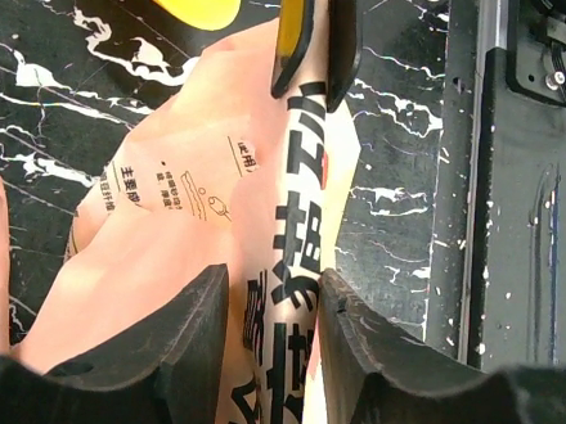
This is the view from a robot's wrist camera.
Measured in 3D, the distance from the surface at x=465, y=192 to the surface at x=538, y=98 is 10 centimetres.
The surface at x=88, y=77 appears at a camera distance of 27 centimetres.
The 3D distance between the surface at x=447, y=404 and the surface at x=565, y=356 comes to 37 centimetres.
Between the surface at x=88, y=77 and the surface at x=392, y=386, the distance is 26 centimetres.
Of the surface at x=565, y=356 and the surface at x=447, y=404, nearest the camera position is the surface at x=447, y=404.
